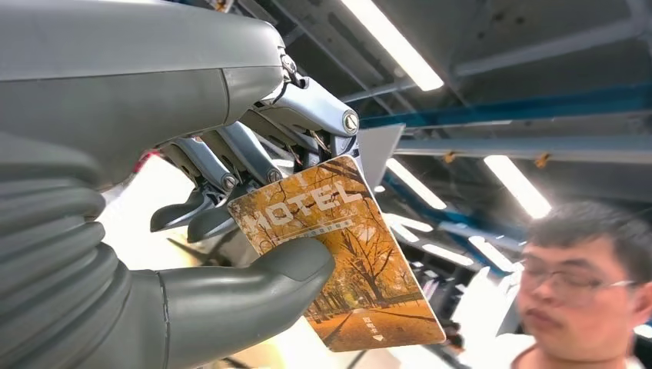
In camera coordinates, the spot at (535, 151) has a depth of 2.54 metres.
